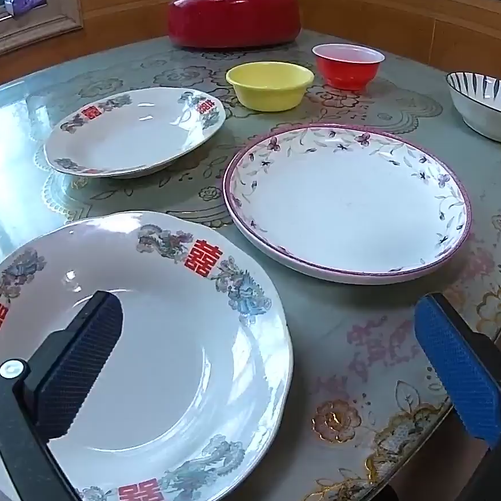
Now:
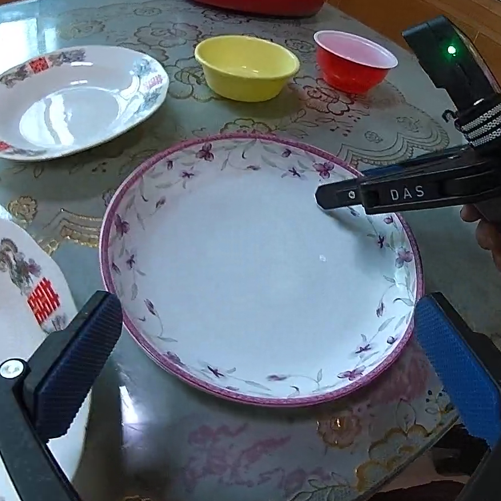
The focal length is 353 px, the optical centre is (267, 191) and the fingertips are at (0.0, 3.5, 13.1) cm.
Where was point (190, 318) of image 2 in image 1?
[314, 250]
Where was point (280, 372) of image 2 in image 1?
[395, 267]
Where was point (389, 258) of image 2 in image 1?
[432, 185]
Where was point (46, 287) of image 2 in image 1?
[203, 245]
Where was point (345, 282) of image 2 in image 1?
[409, 206]
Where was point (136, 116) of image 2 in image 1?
[206, 131]
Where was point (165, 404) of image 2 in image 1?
[318, 320]
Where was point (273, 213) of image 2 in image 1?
[338, 175]
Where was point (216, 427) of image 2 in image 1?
[364, 323]
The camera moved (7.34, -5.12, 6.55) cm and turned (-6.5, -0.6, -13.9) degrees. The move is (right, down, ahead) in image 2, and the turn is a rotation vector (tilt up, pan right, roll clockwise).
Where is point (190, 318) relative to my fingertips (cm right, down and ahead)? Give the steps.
Same point in image 1: (314, 250)
Lens distortion: small
Without the rotation = (314, 250) rotated by (6.5, 0.6, 13.9) degrees = (306, 220)
Parallax in x = 306 - 190 = 116 px
Pixels from centre = 306 - 267 = 39 px
Depth = (focal length * move right - pixels from centre * move ahead) / parallax = (353 * 7.34 - 39 * 6.55) / 116 = (2591.02 - 255.45) / 116 = 2335.57 / 116 = 20.1 cm
Right of the camera ~ -4.7 cm
Down from the camera ~ 7.7 cm
From the fingertips = (right, down, depth) - fingertips = (-4.7, 7.7, 20.1) - (0.0, 3.5, 13.1) = (-4.7, 4.2, 7.0) cm
If I closed now, would that point be between the fingertips? no
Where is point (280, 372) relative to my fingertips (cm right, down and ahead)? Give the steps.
Same point in image 1: (395, 267)
Lens distortion: too large to triangulate
Depth by eye ~ 17.5 cm
Right of the camera ~ 0.7 cm
Down from the camera ~ 9.9 cm
From the fingertips = (right, down, depth) - fingertips = (0.7, 9.9, 17.5) - (0.0, 3.5, 13.1) = (0.7, 6.4, 4.4) cm
If I closed now, would that point be between the fingertips? no
